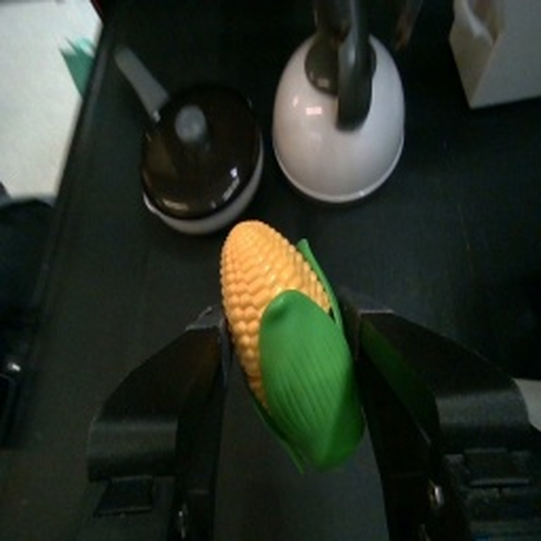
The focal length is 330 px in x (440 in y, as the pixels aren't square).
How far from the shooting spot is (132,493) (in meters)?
0.071

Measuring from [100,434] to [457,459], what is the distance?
7.8cm

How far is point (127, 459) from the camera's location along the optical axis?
0.071 m

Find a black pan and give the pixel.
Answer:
[201, 159]

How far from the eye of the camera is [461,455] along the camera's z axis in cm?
7.1

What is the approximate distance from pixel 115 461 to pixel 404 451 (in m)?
0.084

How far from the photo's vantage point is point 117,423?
7.4cm

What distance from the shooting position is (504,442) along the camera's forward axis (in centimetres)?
7.1

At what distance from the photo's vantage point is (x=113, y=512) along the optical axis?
0.225 ft

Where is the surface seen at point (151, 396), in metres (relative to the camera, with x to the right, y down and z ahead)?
(-0.029, 0.023, 0.081)

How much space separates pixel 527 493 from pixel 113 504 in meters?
0.086

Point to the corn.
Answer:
(271, 299)

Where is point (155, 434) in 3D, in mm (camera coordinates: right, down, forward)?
(-25, 27, 72)

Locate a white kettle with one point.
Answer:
(349,96)

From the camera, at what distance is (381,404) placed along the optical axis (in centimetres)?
11.3

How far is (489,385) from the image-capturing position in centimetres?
7.5
